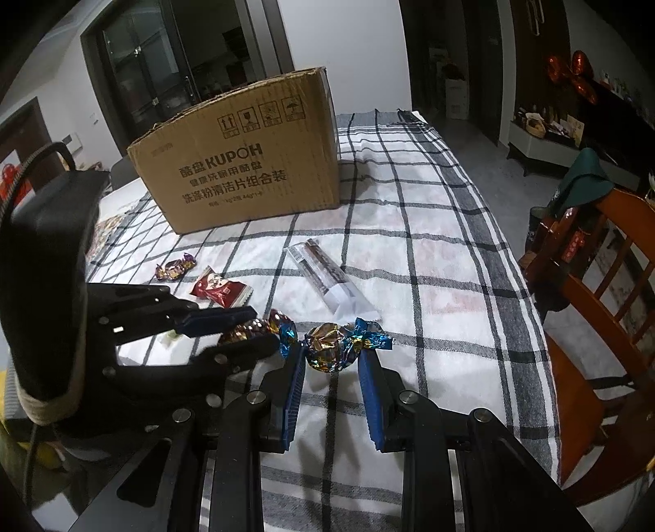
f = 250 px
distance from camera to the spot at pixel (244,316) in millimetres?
168 millimeters.
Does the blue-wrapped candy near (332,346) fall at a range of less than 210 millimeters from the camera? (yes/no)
Yes.
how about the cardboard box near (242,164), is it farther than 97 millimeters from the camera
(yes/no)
Yes.
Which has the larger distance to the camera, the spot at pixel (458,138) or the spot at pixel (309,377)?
The spot at pixel (458,138).
